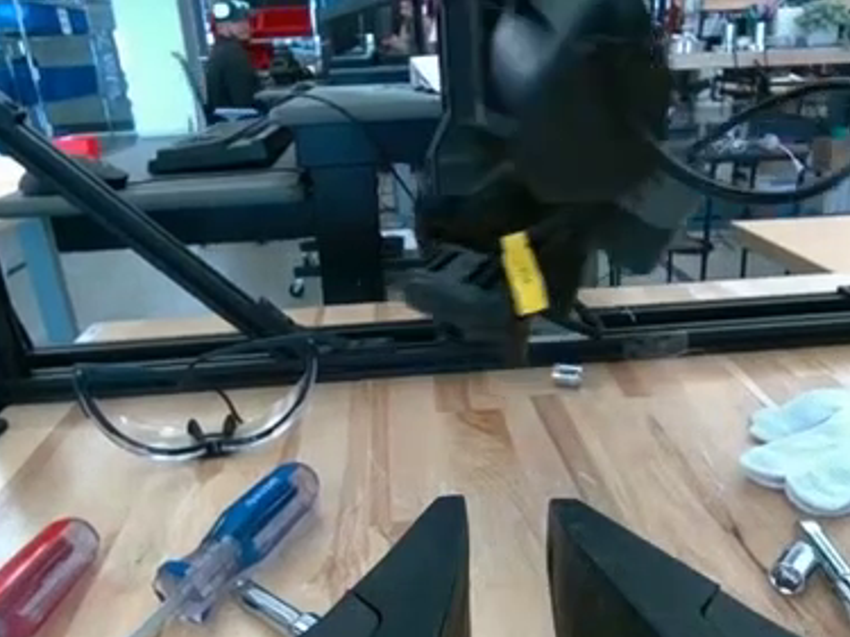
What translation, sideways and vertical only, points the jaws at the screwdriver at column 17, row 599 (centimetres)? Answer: 19.2 cm to the left, then 13.0 cm down
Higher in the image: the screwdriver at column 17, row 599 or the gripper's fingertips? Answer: the gripper's fingertips
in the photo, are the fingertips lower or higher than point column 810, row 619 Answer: higher
